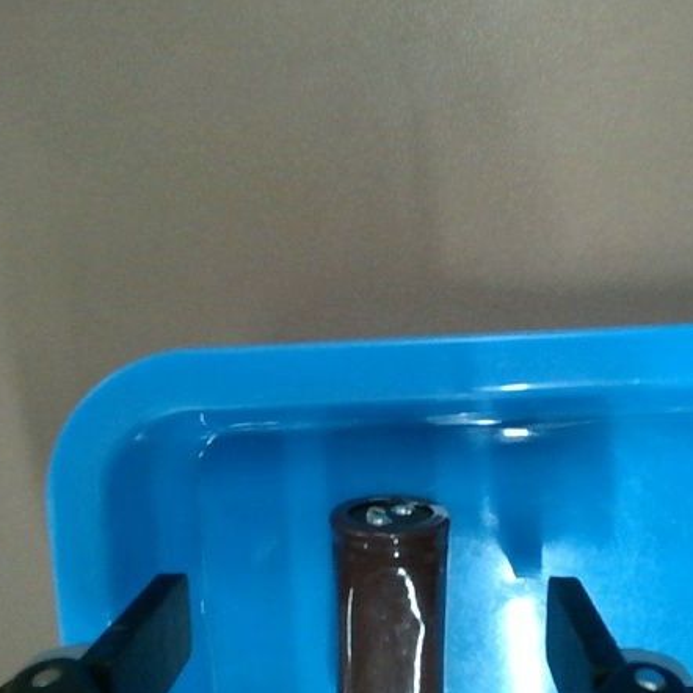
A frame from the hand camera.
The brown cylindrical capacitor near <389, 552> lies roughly 33 millimetres from the fingertips.
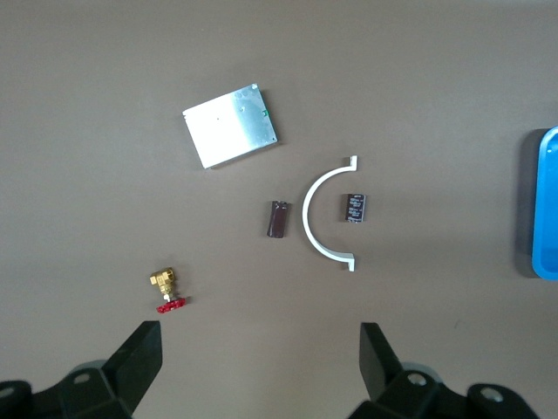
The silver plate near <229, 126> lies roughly 443 millimetres from the fingertips.
